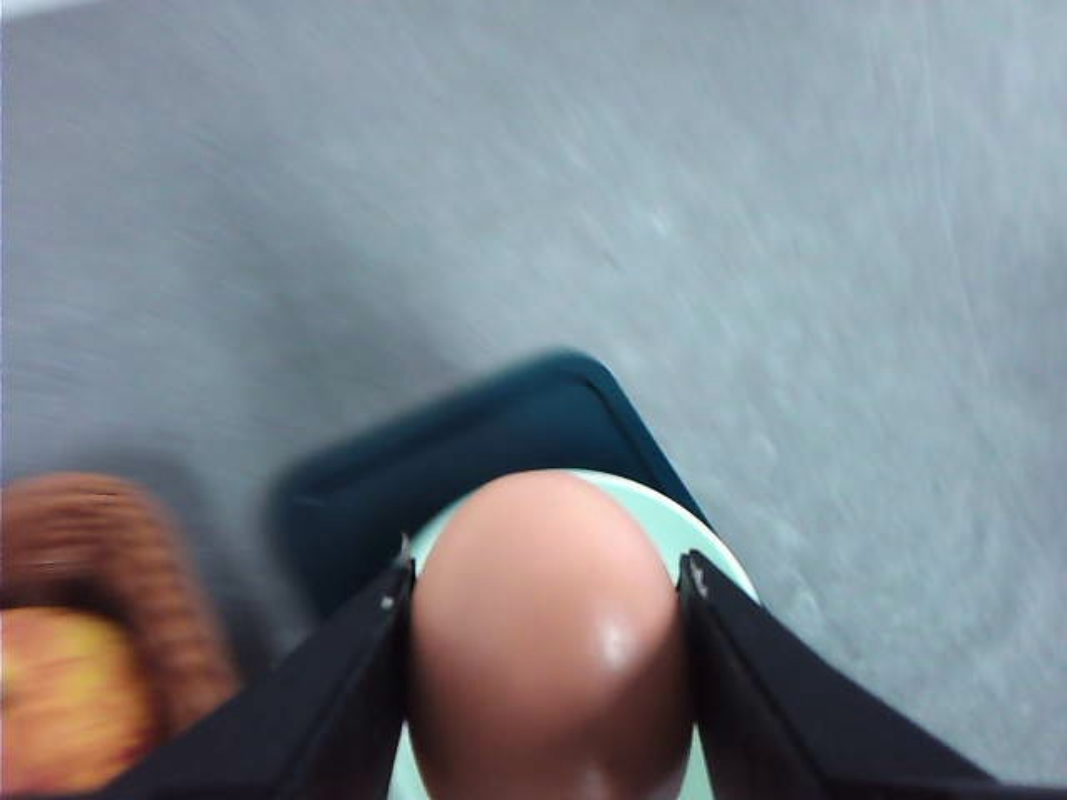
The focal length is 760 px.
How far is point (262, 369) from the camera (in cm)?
34.7
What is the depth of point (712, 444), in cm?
36.4
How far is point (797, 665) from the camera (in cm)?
9.1
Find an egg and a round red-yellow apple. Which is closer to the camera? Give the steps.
Egg: at (551, 684), depth: about 9.6 cm
Round red-yellow apple: at (75, 695), depth: about 21.5 cm
Depths: 9.6 < 21.5
Closer: egg
